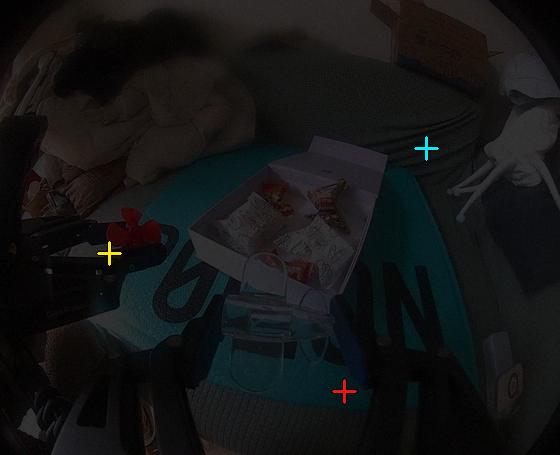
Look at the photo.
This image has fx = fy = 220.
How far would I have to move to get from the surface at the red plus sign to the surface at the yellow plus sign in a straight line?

They're about 25.4 cm apart.

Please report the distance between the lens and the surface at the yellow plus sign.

It's about 11.1 cm away.

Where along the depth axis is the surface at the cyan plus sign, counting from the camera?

The depth is 47.8 cm.

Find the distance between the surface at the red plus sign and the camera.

18.7 cm from the camera.

